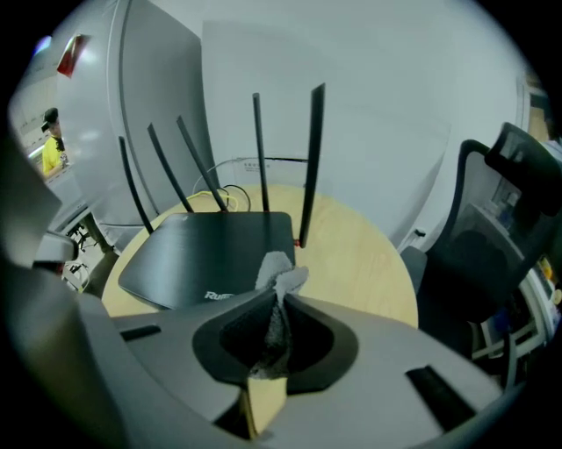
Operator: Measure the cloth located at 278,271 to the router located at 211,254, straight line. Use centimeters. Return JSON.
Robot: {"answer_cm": 9.4}
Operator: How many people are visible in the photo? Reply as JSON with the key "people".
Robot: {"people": 1}
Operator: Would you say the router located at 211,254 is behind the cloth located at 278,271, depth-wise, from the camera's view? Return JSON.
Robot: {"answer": true}
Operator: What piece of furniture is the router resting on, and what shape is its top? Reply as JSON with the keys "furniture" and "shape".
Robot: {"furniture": "table", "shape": "round"}
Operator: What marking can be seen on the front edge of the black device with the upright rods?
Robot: It has a small line of light-coloured lettering.
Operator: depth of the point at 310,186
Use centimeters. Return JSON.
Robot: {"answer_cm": 14.3}
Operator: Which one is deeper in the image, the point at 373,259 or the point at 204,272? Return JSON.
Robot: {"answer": "point at 373,259"}
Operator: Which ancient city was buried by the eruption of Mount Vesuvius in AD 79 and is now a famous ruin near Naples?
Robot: Pompeii
